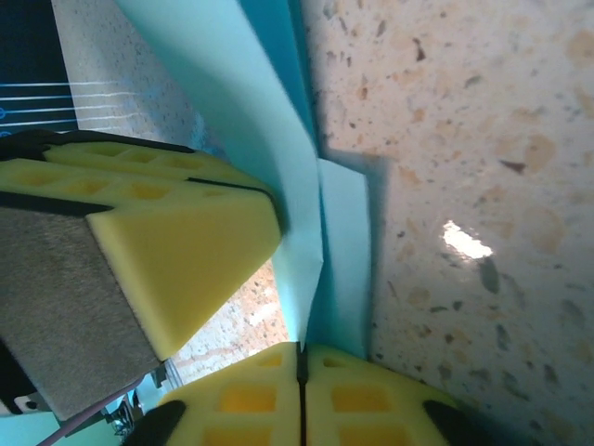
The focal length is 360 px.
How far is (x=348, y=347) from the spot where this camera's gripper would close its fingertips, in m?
0.02

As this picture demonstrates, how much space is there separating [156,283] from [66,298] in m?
0.02

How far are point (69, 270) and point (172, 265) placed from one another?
0.060 feet

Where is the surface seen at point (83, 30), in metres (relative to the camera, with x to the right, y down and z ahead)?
(-0.166, -0.152, 0.278)

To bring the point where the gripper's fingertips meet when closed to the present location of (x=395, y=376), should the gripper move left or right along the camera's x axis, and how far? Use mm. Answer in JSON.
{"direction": "right", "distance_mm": 18}

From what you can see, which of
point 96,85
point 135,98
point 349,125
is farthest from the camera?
point 96,85

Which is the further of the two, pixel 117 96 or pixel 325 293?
pixel 117 96

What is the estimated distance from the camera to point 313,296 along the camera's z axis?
0.09 metres

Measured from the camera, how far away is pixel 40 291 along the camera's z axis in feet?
0.23

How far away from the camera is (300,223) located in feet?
0.28

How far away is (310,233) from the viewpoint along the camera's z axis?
8.2 centimetres

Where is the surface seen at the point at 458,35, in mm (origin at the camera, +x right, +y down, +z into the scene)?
(21, -25, 48)

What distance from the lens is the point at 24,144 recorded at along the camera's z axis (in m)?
0.09

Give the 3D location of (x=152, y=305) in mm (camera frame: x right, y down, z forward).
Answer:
(-29, 16, 72)

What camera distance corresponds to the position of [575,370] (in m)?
0.05

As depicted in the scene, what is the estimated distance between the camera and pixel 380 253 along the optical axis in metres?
0.07

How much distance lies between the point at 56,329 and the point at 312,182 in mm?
60

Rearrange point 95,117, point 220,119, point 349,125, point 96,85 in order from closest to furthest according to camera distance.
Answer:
point 349,125, point 220,119, point 96,85, point 95,117

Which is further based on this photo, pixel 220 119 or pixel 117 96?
pixel 117 96

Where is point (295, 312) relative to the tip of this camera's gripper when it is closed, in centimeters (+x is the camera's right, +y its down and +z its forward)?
(-0.2, -1.2, 0.4)

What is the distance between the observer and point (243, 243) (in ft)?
0.27

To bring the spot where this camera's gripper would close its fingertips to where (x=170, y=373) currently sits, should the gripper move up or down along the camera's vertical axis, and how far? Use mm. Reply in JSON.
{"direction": "down", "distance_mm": 100}

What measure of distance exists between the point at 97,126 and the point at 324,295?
0.34 m

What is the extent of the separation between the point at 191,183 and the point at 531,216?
69 millimetres

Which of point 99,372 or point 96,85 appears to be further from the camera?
point 96,85

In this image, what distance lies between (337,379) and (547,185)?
1.93 inches

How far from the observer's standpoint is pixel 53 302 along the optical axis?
0.07 metres
